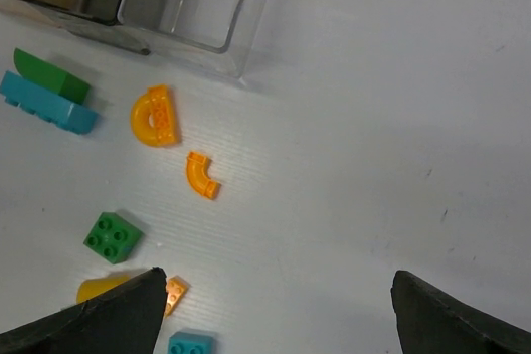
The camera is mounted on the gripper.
Looking from the bottom of the picture upward, is the green brick seen at column 113, row 237 seen later than the teal-blue brick seen at column 190, row 350?
A) yes
B) no
Answer: A)
A curtain is raised over the photo from its bottom edge. Which of the teal-blue brick seen at column 190, row 350 or the green brick seen at column 113, row 237 gets covered first?
A) the green brick
B) the teal-blue brick
Answer: B)
